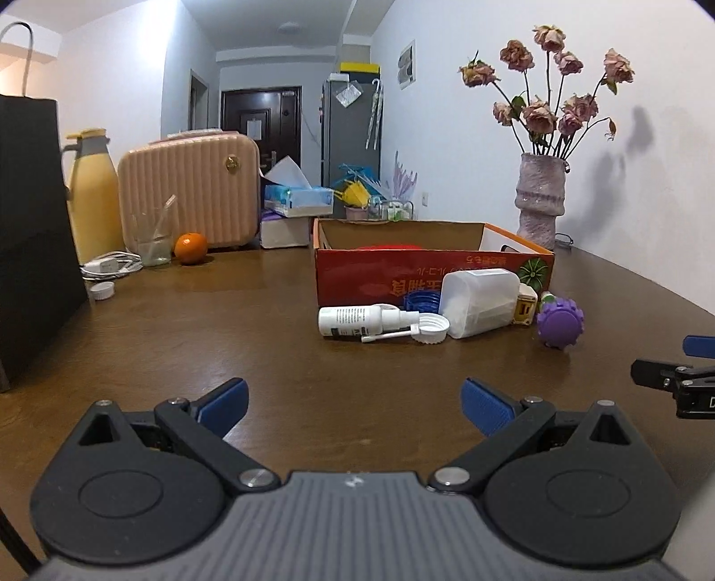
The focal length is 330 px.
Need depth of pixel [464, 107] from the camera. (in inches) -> About 55.6 in.
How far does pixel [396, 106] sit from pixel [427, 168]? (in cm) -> About 87.7 cm.
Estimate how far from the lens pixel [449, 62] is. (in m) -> About 1.451 m.
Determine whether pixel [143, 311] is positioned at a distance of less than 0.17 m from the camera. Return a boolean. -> False
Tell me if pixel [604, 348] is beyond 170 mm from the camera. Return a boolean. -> True
